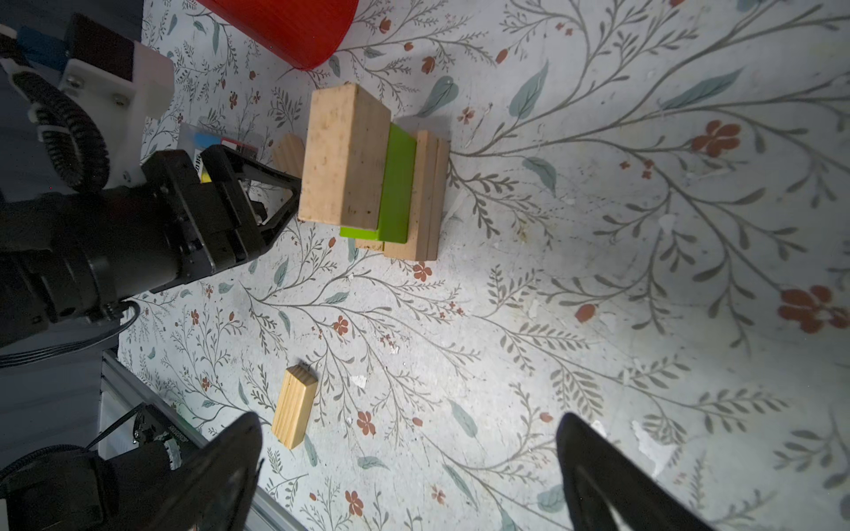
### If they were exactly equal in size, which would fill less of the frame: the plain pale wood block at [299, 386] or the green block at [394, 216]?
the plain pale wood block

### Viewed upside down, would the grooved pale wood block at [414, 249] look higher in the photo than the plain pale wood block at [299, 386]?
no

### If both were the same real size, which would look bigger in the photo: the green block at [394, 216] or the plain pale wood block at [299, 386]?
the green block

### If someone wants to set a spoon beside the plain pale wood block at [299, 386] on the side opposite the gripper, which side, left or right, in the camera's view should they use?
left

